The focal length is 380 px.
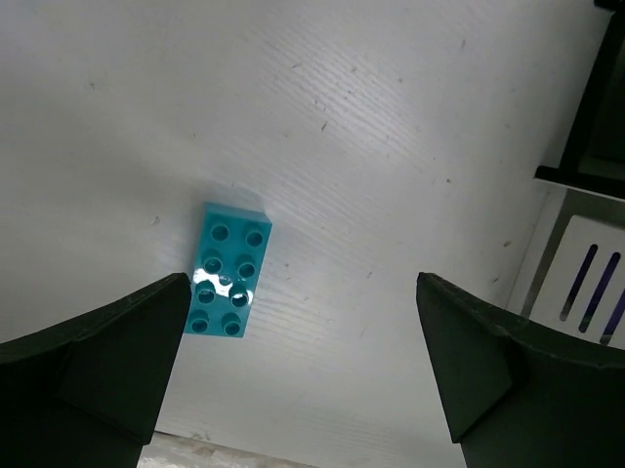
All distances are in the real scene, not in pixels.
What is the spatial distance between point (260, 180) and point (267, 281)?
56 millimetres

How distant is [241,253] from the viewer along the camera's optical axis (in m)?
0.182

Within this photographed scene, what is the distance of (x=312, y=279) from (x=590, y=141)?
184mm

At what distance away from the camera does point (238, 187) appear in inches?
7.51

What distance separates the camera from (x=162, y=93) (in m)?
0.167

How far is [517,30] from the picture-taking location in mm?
208

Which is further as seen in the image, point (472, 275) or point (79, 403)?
point (472, 275)

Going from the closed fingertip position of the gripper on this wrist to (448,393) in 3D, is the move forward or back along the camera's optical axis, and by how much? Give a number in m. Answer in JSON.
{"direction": "back", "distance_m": 0.034}

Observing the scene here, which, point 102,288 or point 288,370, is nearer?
point 102,288

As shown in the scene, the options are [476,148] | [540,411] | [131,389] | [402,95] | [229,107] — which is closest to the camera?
[540,411]

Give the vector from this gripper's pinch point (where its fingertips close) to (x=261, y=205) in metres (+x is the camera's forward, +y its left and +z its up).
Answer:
(0.048, 0.022, 0.034)

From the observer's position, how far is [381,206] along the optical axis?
0.716 ft

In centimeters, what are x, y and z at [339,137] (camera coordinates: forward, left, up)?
(19.8, -1.2, 5.3)

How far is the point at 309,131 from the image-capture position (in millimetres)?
192

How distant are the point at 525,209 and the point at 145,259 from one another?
0.235 m

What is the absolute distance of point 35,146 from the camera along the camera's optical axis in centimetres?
15.9

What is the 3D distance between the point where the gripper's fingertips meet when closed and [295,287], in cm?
7.1

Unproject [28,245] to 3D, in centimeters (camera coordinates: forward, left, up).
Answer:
(17.1, 13.0, -0.3)

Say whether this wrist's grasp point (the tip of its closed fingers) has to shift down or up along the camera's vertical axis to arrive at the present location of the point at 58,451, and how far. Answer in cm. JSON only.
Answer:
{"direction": "down", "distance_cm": 2.7}

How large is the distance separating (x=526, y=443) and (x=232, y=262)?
13.8cm

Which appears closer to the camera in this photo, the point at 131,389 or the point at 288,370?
the point at 131,389

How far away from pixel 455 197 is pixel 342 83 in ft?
0.323

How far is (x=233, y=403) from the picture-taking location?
23.3 centimetres

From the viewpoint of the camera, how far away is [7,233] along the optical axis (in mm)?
167

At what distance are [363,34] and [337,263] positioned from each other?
12.0 cm

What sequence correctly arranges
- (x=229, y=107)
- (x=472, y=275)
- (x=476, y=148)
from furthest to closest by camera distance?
(x=472, y=275) > (x=476, y=148) > (x=229, y=107)

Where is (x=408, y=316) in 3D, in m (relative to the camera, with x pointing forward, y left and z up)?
(0.252, -0.062, -0.051)
